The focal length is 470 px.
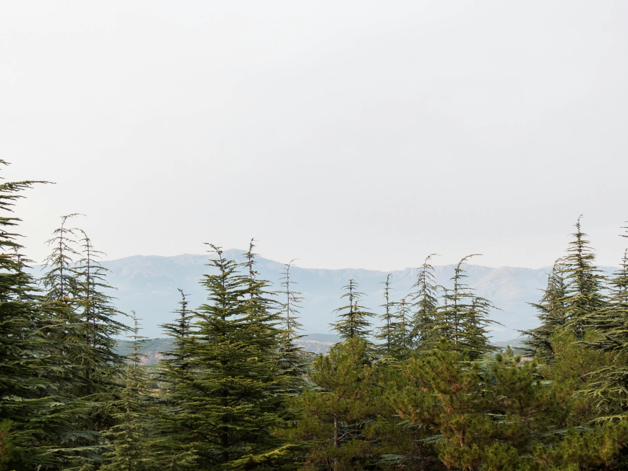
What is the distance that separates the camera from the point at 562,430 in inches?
543

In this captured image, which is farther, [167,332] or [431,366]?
[167,332]

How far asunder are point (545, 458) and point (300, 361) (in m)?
16.2

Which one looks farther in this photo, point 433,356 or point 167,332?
point 167,332

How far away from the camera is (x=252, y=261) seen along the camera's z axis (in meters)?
29.2

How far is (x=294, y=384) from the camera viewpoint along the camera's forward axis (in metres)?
22.5

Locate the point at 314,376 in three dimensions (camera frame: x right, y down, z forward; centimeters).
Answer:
(4, 528, 1713)

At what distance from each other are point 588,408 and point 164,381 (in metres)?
15.3

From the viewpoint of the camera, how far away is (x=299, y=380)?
75.9 ft

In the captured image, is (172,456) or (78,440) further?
(78,440)

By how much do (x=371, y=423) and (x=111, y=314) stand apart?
13.8 meters

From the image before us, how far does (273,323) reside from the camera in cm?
2016

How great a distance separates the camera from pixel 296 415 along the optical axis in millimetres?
17714

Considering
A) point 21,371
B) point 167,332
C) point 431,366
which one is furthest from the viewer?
point 167,332

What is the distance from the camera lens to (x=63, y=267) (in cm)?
2443

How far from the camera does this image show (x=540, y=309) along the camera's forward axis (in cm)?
3180

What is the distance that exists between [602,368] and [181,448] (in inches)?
557

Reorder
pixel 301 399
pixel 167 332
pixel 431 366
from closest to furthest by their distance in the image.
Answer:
pixel 431 366 → pixel 301 399 → pixel 167 332

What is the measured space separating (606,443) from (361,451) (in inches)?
330

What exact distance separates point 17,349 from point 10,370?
53 cm

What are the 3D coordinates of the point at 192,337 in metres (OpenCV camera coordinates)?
(-4.97, 4.22, 19.22)

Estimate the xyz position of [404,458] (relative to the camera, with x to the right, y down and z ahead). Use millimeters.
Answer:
(3469, 8587, 17312)

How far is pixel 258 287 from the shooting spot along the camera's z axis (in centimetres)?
2001
